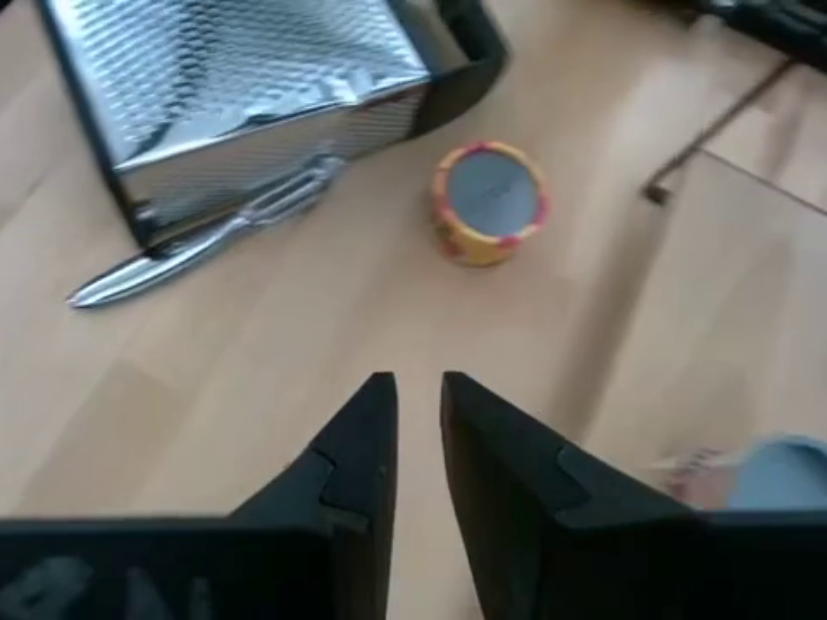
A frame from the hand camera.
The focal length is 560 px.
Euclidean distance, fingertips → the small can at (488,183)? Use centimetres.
The small can at (488,183) is 22.8 centimetres away.
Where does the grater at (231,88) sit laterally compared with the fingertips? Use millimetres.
It comes to 78 millimetres to the left.
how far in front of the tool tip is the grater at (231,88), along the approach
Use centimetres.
About 19.3 centimetres along the axis.
